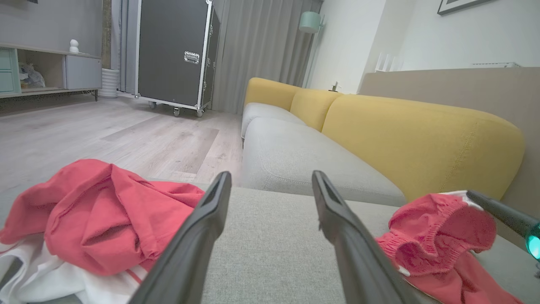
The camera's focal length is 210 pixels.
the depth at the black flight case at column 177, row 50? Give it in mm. around 2166 mm
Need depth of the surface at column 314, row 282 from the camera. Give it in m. around 0.241 m
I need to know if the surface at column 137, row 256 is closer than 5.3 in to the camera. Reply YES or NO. NO
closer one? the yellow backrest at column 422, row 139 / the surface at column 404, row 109 the yellow backrest at column 422, row 139
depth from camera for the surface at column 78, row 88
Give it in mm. around 1943 mm
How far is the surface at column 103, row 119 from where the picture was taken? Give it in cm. around 176.8 cm
